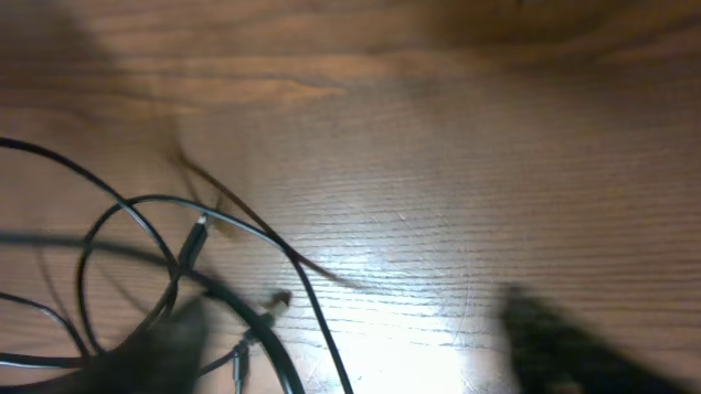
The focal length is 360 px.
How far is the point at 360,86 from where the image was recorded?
0.717 ft

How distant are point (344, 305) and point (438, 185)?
0.101 metres

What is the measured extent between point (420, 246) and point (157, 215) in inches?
7.56

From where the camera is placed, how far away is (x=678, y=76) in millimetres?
184

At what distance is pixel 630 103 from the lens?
19.0 cm

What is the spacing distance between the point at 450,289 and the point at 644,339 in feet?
0.361

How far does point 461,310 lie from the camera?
22.6 centimetres

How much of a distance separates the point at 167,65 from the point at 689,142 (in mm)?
315

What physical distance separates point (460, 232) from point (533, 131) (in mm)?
71

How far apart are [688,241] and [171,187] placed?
1.051 ft

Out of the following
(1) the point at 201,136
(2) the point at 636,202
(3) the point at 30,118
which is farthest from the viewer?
(3) the point at 30,118

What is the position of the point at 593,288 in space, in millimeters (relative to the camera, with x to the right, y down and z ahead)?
(141, 53, 208)

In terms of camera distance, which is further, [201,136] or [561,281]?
[201,136]

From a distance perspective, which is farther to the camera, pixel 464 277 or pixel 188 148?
pixel 188 148

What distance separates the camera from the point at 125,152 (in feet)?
0.858

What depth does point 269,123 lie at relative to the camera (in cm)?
23.4

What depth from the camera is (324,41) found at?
21.9 cm

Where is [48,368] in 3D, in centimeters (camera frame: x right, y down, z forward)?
(-26.9, 15.2, 31.3)

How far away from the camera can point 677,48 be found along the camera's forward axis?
18.2cm

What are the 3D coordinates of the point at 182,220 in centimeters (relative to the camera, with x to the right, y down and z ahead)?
(-12.3, 1.7, 26.0)

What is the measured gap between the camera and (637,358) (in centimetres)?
20.8

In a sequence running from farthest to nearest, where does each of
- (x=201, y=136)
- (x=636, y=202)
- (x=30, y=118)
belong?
(x=30, y=118) → (x=201, y=136) → (x=636, y=202)

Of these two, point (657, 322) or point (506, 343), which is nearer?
point (506, 343)
